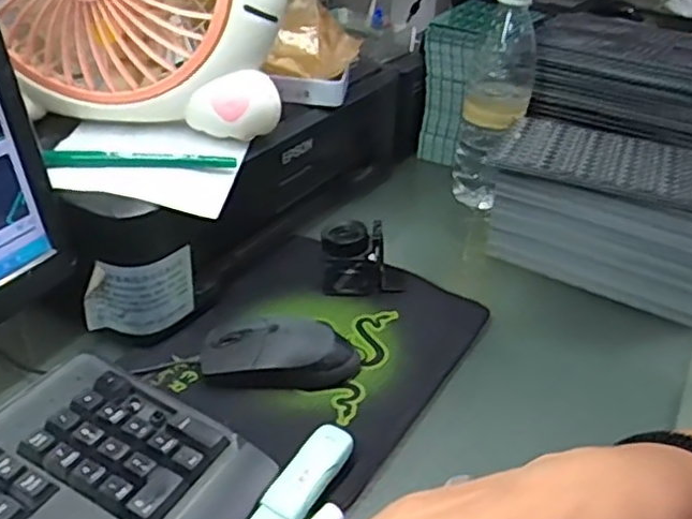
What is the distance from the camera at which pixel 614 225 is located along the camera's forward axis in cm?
56.9

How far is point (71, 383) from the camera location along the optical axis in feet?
1.48

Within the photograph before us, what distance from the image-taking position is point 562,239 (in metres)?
0.60

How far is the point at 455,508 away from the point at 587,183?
1.310 ft

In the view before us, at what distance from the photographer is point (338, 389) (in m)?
0.51

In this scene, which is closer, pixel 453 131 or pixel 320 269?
pixel 320 269

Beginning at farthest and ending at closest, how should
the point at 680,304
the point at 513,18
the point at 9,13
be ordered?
the point at 513,18, the point at 680,304, the point at 9,13

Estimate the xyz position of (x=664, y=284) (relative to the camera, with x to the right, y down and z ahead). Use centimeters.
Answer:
(26.1, 2.1, 57.2)

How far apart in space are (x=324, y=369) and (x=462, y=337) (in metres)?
0.12

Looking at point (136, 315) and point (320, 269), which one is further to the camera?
point (320, 269)

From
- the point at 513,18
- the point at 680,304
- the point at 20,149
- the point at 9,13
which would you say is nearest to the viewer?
the point at 20,149

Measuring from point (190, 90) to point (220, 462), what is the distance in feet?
0.91

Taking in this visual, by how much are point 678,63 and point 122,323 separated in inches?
20.83

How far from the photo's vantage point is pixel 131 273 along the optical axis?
498 millimetres

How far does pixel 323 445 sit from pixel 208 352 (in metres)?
0.12

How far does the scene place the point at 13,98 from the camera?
1.438ft

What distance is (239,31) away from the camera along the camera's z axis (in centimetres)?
50.8

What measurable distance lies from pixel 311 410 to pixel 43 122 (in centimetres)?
30.8

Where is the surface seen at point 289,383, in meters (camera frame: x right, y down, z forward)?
(-0.041, 0.089, 0.506)

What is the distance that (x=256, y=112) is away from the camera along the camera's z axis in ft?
1.73

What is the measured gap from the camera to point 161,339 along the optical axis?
21.42 inches

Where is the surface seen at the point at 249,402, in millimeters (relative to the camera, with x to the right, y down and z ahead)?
(-67, 99, 489)

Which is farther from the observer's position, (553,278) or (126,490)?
(553,278)
